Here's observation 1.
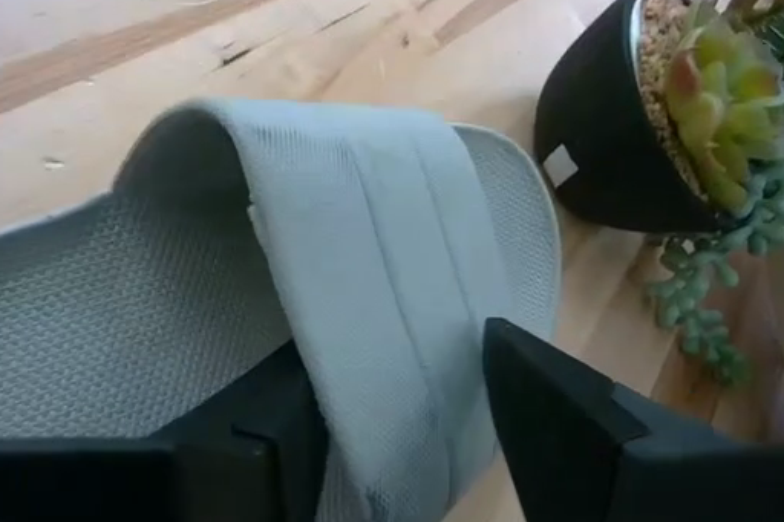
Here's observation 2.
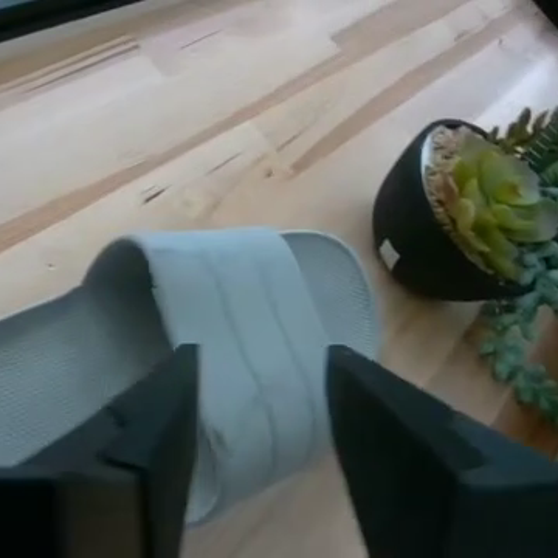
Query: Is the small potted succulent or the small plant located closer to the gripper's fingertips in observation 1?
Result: the small potted succulent
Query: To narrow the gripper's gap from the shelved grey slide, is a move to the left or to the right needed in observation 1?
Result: left
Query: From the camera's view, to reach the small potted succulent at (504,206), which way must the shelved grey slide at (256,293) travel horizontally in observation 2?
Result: right
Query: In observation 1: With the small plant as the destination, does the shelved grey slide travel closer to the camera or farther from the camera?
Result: farther
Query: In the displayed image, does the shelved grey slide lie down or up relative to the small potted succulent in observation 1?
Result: down
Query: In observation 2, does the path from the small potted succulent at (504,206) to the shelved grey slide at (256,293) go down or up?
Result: down
